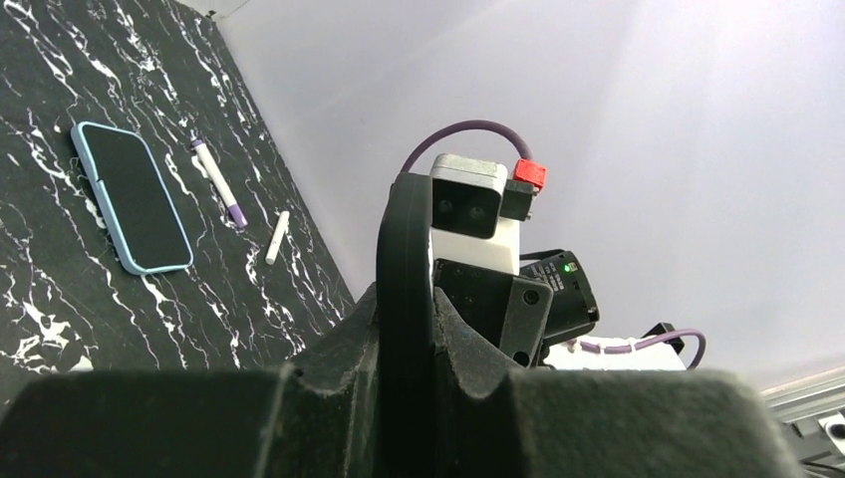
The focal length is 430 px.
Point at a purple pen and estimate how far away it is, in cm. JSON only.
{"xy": [200, 148], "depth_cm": 54.5}
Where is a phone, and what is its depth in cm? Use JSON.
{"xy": [116, 158], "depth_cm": 40.2}
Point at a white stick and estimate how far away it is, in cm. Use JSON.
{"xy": [280, 231], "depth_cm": 63.8}
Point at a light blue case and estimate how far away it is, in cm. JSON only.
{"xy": [78, 136], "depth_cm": 37.6}
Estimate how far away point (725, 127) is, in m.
0.663
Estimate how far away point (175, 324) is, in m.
0.400
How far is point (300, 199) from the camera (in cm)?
76.3
